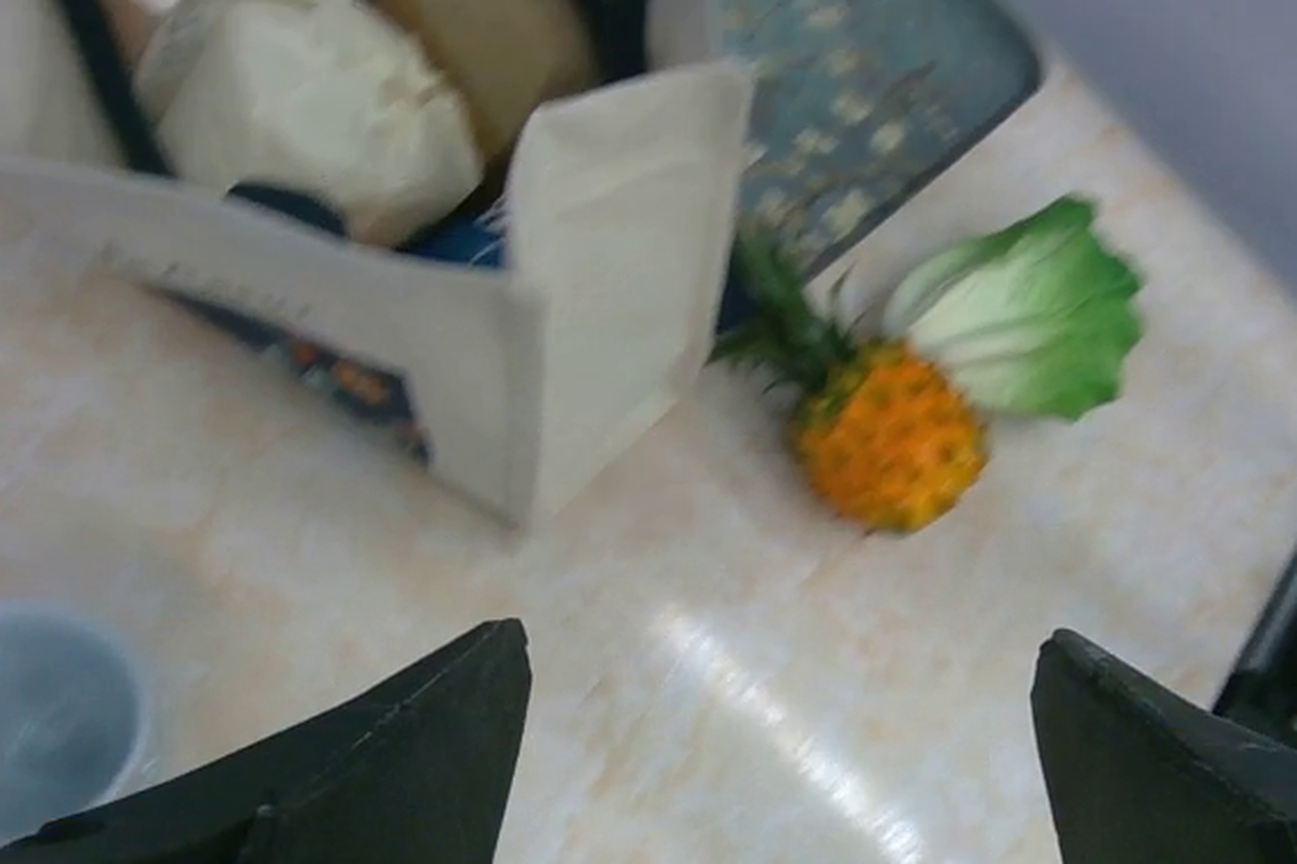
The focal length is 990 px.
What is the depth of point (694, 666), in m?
0.532
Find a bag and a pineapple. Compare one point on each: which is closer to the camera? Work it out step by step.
Bag: pixel (516, 356), depth ≈ 32.7 cm
Pineapple: pixel (885, 434), depth ≈ 51.6 cm
Comparison: 32.7 < 51.6
Closer to the camera: bag
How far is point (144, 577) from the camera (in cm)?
44.5
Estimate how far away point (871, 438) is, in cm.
51.8
